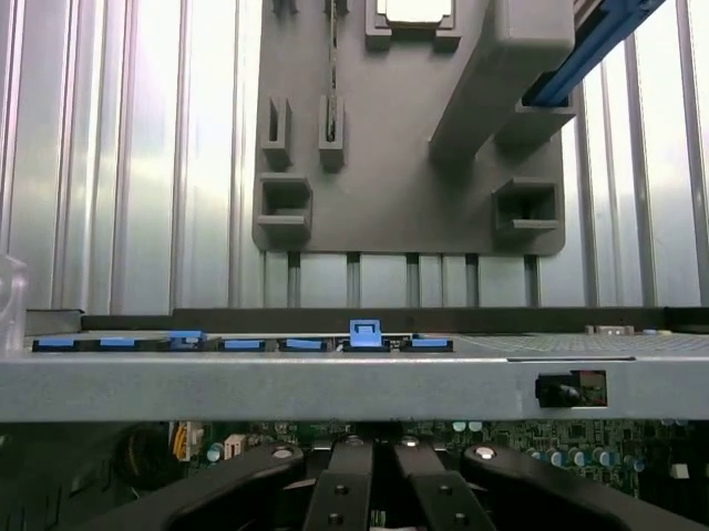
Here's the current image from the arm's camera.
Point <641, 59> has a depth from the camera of 31 centimeters.
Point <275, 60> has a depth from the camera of 30 centimeters.
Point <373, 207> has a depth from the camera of 29 centimeters.
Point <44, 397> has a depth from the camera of 12 centimeters.
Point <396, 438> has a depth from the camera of 12 centimeters.
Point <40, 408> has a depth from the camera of 12 centimeters.
